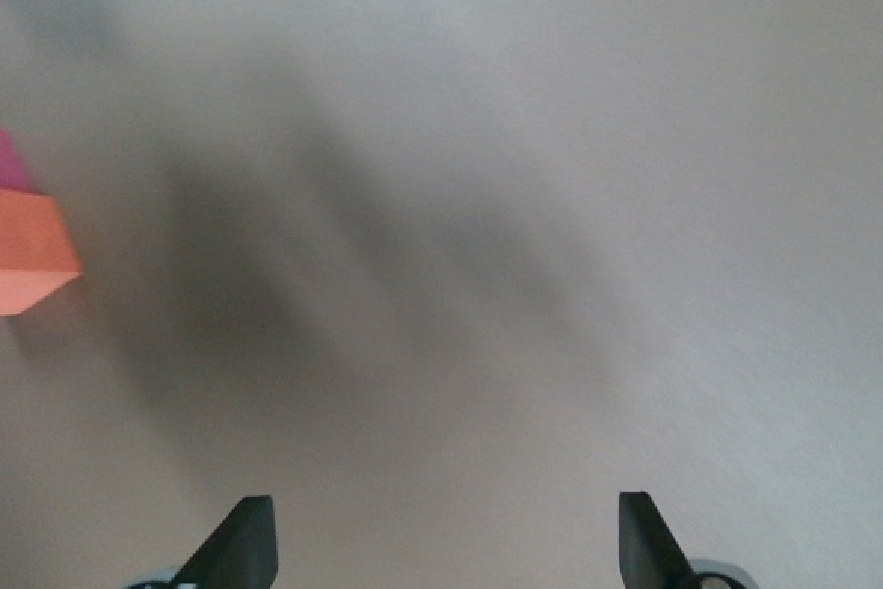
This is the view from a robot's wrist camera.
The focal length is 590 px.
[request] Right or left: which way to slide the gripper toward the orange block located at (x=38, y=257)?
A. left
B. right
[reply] A. left
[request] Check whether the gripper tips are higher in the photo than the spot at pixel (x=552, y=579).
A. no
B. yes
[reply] B. yes
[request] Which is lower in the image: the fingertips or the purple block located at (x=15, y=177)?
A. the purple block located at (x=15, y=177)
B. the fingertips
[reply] B. the fingertips
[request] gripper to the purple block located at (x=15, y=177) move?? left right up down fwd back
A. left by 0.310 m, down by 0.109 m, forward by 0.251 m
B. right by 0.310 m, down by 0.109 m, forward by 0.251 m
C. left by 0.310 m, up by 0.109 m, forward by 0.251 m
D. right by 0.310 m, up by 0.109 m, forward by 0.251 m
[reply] C. left by 0.310 m, up by 0.109 m, forward by 0.251 m
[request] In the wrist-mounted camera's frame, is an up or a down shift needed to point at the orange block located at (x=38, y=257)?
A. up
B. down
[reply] A. up
